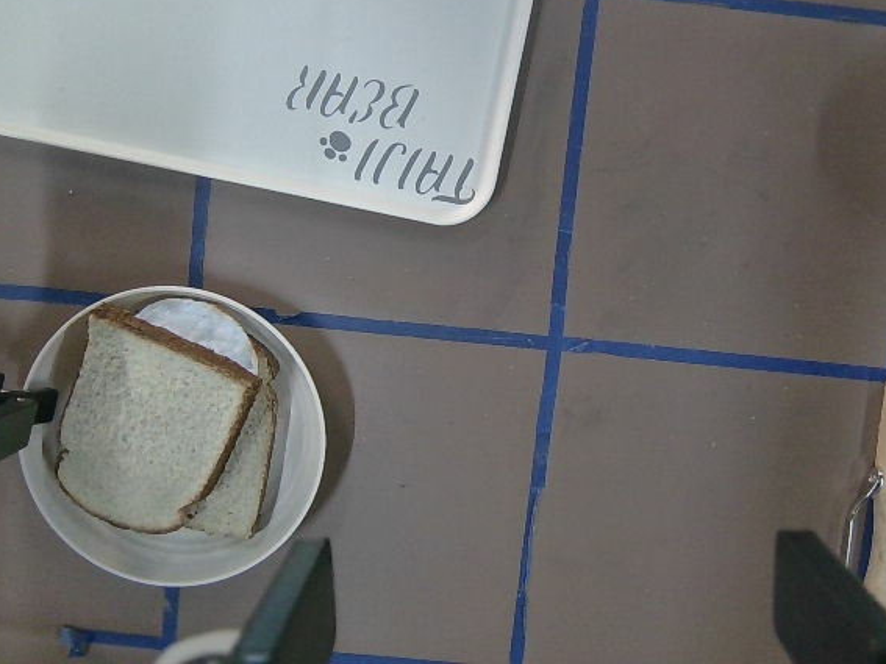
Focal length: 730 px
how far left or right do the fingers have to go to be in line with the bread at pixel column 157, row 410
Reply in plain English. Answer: The left-right offset of the bread at pixel column 157, row 410 with respect to the end effector is 0.223 metres left.
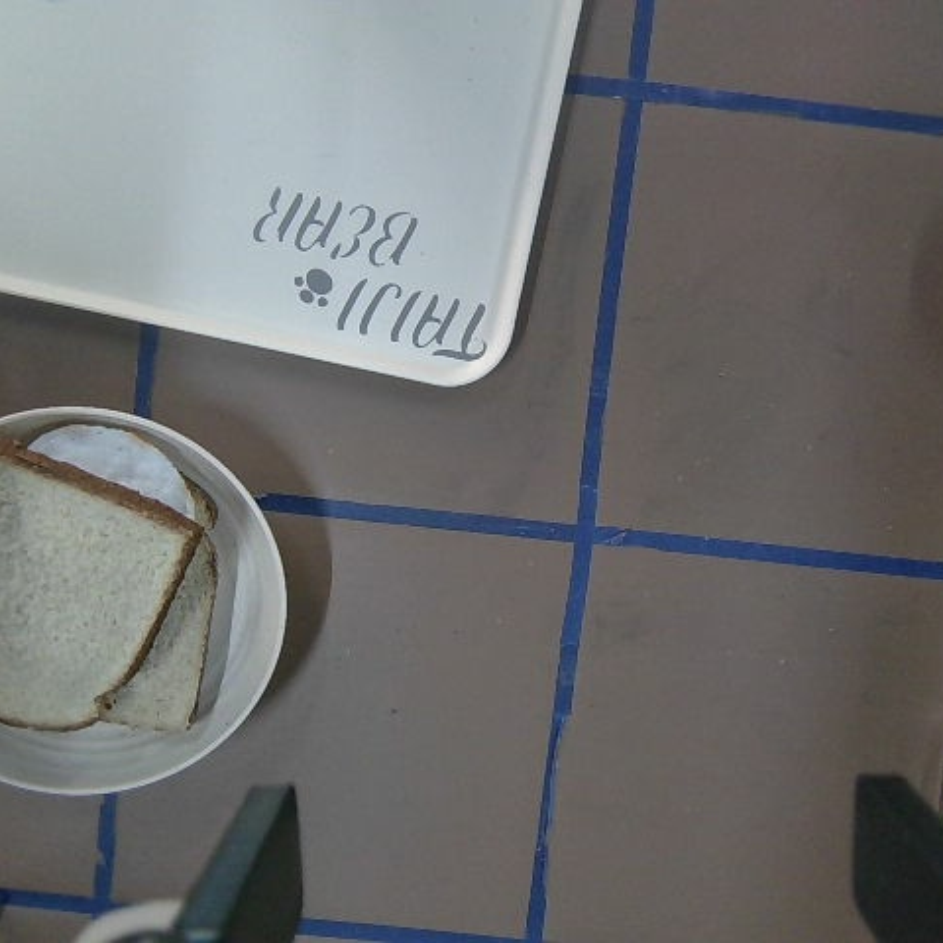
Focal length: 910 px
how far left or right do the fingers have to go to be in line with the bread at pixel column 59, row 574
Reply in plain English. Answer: The left-right offset of the bread at pixel column 59, row 574 with respect to the end effector is 0.233 metres left.
